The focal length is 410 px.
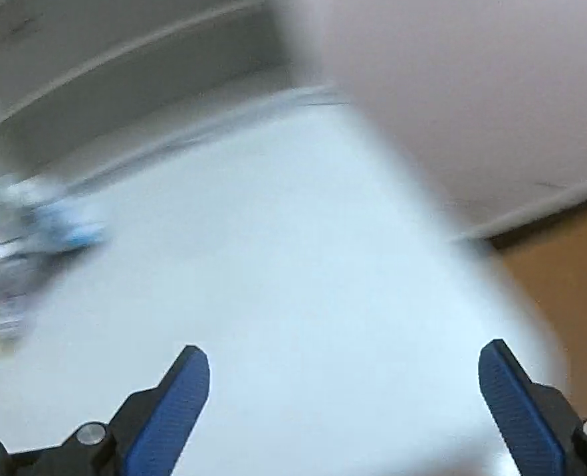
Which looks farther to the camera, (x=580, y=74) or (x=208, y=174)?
(x=580, y=74)

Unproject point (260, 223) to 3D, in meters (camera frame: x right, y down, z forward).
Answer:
(-0.024, -0.011, 0.295)

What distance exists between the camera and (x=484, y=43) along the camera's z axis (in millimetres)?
663

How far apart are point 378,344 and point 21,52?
0.651m

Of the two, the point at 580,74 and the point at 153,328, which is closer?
the point at 153,328

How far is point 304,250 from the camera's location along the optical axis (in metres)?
0.260

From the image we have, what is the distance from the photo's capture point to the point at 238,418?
7.26 inches

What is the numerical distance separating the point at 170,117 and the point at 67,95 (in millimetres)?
198

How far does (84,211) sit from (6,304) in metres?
0.151

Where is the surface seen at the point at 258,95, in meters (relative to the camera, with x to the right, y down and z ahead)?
(-0.048, -0.180, 0.498)

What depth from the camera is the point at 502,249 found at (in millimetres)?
1008

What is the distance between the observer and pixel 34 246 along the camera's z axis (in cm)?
29.9

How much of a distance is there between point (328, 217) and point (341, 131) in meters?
0.123

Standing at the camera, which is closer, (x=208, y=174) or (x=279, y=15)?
(x=208, y=174)

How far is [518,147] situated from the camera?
0.825m

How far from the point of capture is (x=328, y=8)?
591 millimetres

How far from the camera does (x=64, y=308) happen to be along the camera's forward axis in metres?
0.291

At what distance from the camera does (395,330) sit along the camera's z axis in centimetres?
19.6

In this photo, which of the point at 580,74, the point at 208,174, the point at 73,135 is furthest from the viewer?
the point at 580,74

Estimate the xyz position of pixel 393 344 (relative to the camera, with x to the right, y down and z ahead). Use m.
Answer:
(0.048, 0.052, 0.190)

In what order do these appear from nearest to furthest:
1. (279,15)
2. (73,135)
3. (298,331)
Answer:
(298,331), (279,15), (73,135)

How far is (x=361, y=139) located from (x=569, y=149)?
832mm

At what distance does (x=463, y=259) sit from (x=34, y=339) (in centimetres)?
31.8
